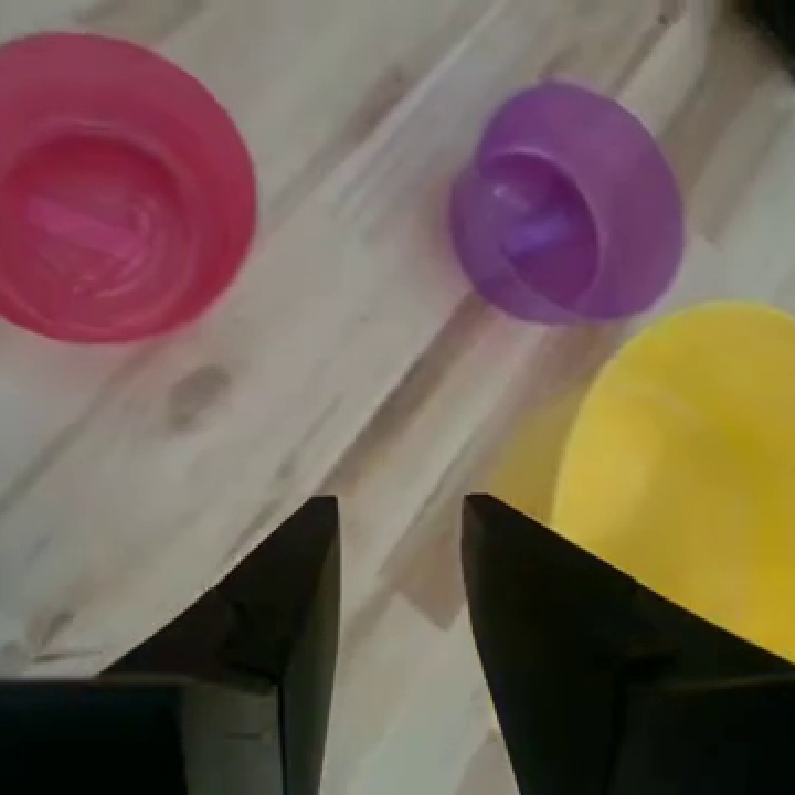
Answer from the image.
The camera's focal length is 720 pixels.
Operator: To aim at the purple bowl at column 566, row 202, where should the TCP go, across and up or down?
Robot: Right: 4.2 in and up: 0.8 in
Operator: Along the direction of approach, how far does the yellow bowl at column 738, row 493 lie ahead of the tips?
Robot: 3.5 in
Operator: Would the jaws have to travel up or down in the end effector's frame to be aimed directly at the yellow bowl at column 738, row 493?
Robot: Down
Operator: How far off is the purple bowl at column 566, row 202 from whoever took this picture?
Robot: 15.2 in
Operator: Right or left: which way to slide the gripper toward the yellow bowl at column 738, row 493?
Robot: Right
